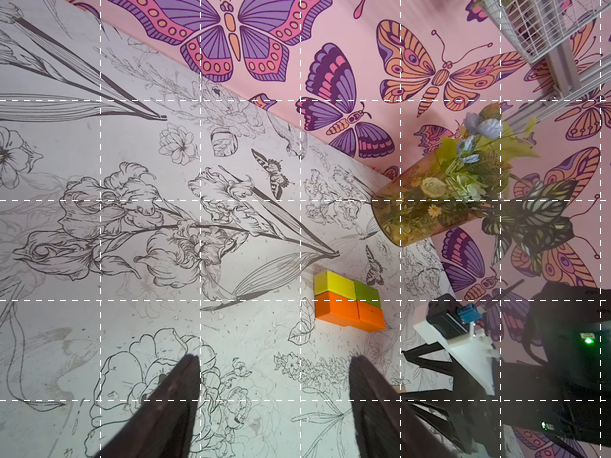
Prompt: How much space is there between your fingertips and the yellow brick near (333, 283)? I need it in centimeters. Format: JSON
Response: {"answer_cm": 29.1}

